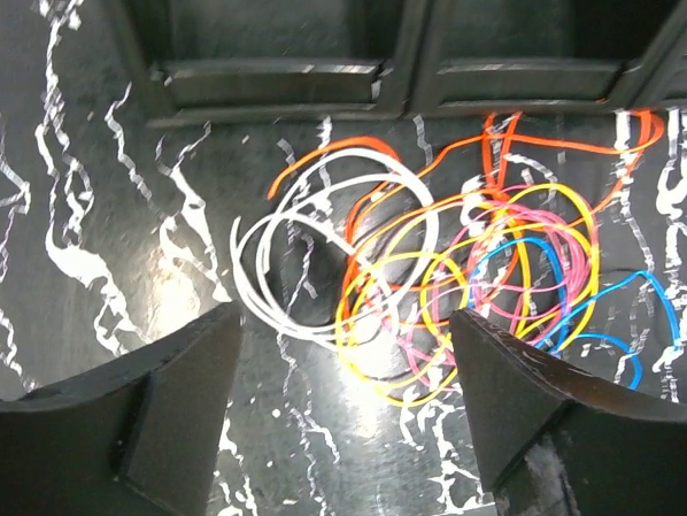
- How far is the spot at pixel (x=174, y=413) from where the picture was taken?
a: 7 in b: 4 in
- b
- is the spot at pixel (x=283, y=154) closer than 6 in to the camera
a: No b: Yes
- a
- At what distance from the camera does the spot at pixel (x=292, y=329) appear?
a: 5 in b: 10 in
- b
